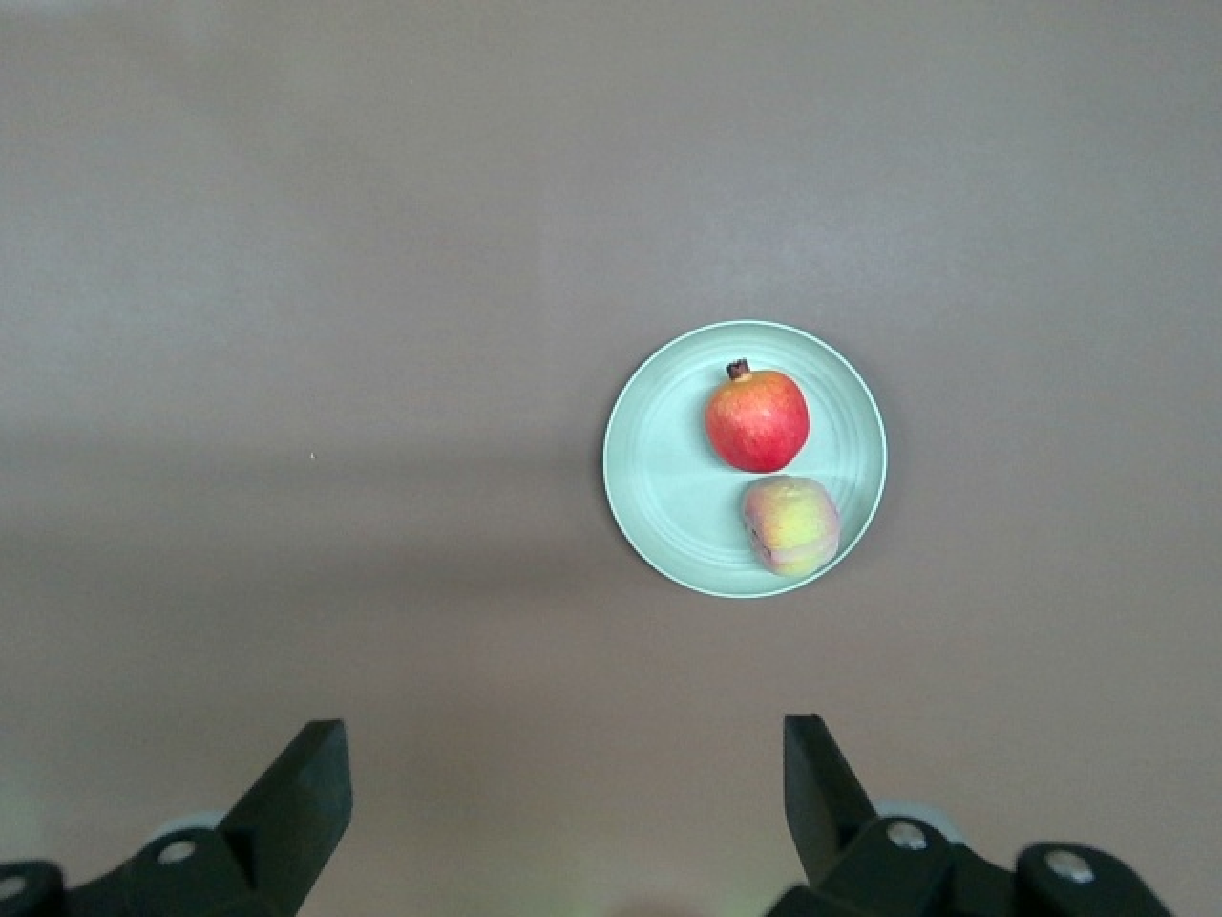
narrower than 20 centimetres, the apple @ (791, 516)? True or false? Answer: True
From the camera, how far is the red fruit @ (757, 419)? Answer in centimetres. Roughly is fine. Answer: 53
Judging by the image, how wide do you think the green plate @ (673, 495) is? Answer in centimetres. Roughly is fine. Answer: 23
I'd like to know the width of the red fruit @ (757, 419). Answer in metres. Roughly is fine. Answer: 0.08
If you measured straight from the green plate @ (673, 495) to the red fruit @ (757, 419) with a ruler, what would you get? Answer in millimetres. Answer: 115
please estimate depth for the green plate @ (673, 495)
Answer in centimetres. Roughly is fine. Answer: 62
